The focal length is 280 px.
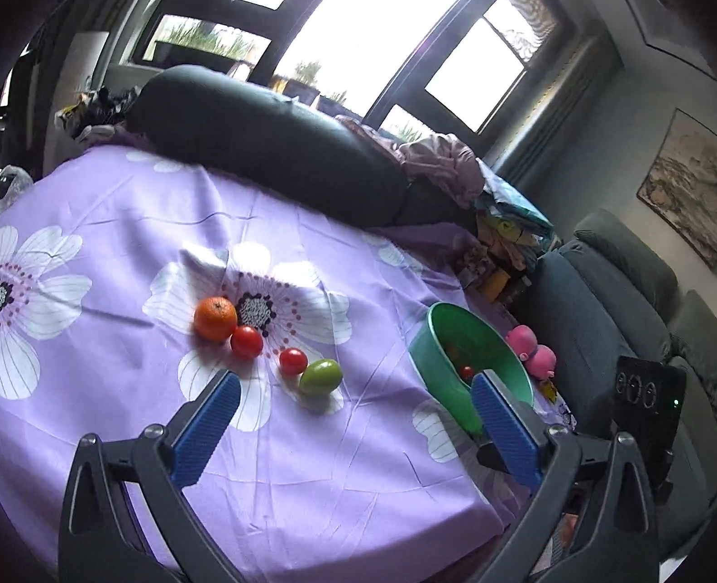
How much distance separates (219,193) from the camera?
1.406 feet

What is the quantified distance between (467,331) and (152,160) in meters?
0.660

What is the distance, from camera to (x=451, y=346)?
425mm

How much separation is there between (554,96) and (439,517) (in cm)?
176.9

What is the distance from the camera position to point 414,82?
1038 mm

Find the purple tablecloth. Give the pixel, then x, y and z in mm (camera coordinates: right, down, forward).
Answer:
[313, 450], at (-37, 132, 203)

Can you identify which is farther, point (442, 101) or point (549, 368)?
point (442, 101)

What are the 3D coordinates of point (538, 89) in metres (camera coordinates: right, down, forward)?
(1.075, -1.207, 1.055)

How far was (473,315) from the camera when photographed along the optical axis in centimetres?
41.9

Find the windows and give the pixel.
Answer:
[359,55]

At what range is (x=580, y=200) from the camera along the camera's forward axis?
103.1 centimetres

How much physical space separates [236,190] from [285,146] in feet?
0.544

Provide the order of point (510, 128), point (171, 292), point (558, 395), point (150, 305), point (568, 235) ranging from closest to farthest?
point (150, 305), point (171, 292), point (558, 395), point (568, 235), point (510, 128)

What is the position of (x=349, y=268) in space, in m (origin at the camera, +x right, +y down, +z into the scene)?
(-0.016, -0.040, 0.475)

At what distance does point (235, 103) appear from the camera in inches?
18.48

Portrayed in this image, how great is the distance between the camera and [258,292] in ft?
0.944

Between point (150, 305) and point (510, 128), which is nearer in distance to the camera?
point (150, 305)

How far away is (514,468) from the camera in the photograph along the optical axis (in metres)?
0.065

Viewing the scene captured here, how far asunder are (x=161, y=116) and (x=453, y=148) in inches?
30.52
